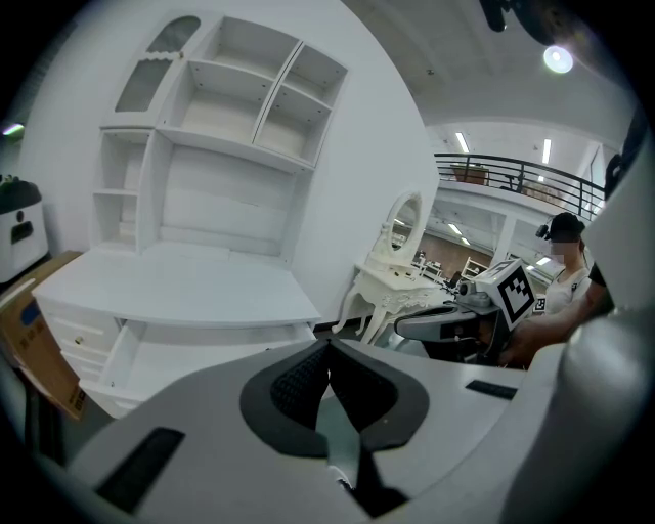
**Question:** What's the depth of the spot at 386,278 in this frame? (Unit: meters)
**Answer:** The spot at 386,278 sits about 1.173 m away.

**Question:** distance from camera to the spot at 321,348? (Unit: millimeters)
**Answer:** Around 89 mm.

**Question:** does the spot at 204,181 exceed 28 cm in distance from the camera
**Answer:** yes

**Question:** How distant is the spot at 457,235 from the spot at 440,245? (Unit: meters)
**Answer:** 0.948 m

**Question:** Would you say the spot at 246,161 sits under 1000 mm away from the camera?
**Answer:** yes

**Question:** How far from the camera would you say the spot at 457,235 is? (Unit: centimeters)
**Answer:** The spot at 457,235 sits about 473.8 cm away.

